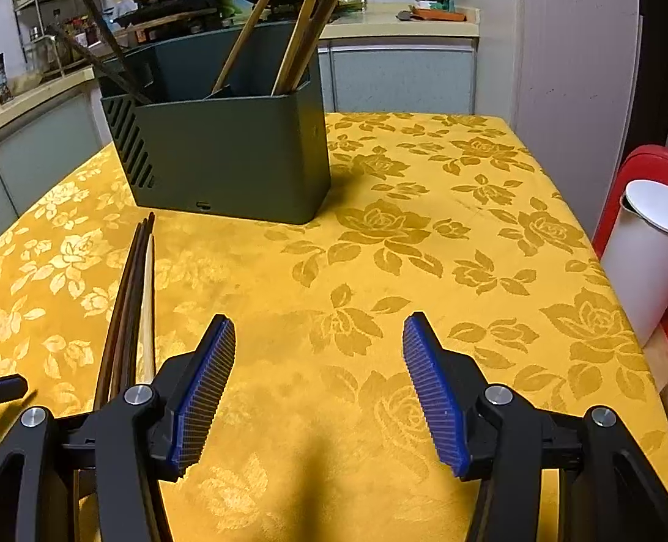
Do you have the holder in sight? Answer in JSON. -> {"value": true}
Give me the depth of the surface at (x=451, y=48). (Unit: cm) Answer in JSON. -> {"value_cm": 81}
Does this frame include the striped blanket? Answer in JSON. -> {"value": false}
